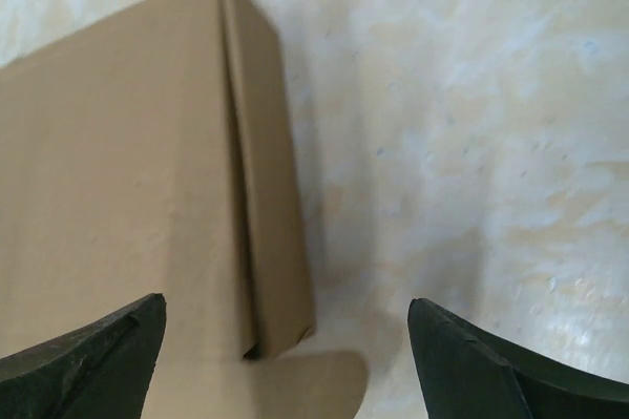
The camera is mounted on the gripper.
Question: Estimate how far the cardboard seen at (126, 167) sits to the left or right of the gripper tips. [centimetres] Format: JSON Count right as positive.
Answer: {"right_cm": -7.9}

Question: Is the cardboard beyond where the jaws end up after a 6 cm advance along their pointing direction? Format: JSON
Answer: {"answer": true}

